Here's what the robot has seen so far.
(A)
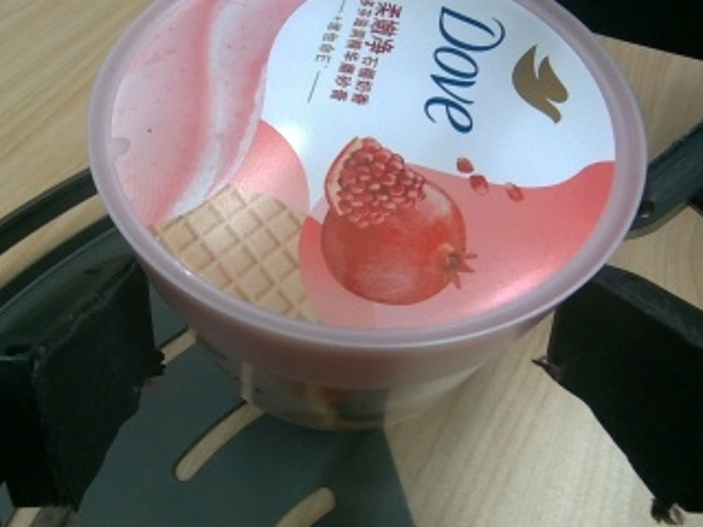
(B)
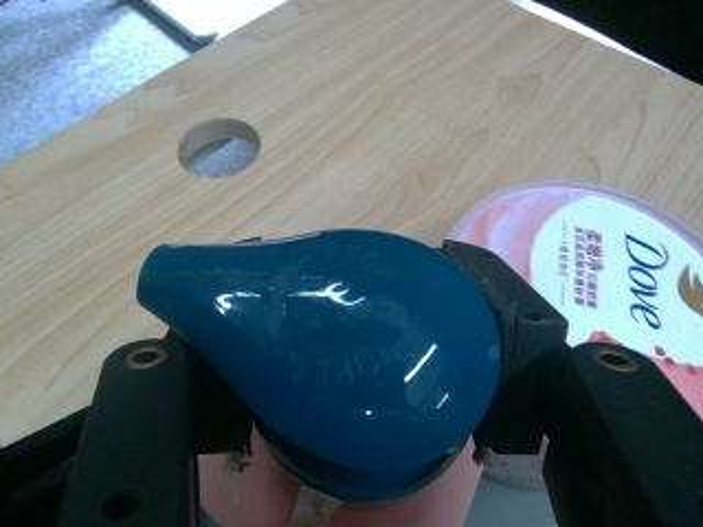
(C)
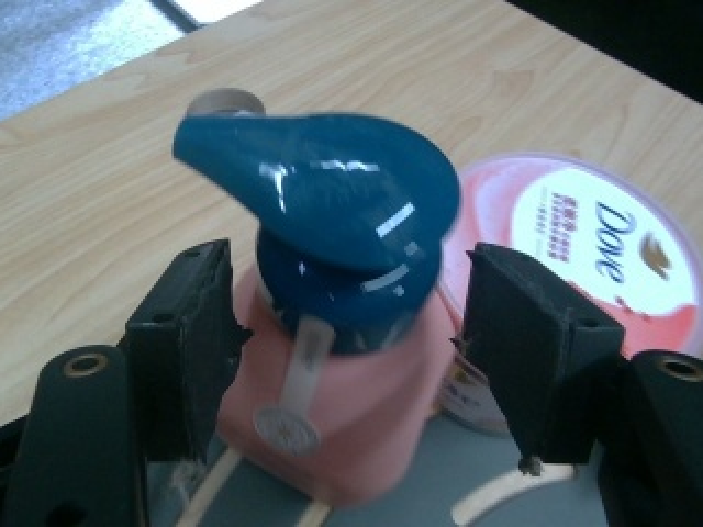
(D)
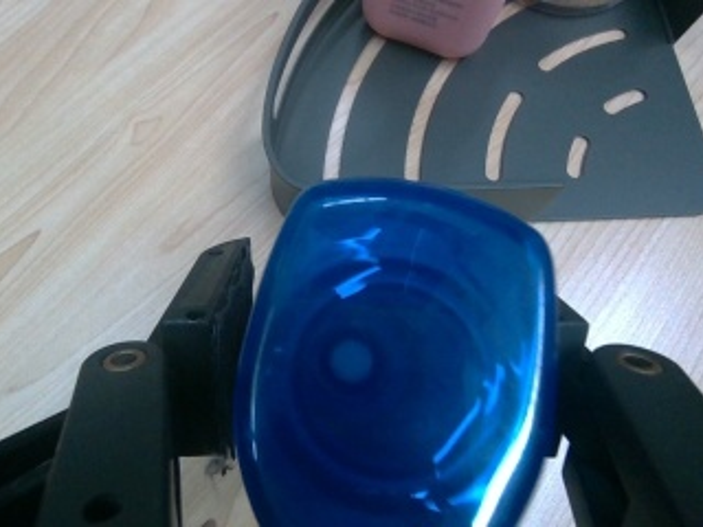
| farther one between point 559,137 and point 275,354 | point 559,137 |
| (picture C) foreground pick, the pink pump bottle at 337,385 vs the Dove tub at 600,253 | pink pump bottle |
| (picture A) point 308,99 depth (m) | 0.076 |
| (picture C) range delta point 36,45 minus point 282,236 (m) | 1.160 |
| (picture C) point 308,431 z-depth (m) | 0.113 |
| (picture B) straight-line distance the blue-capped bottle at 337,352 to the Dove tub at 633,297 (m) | 0.126 |
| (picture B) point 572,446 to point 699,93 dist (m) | 0.342 |
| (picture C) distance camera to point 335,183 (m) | 0.079 |
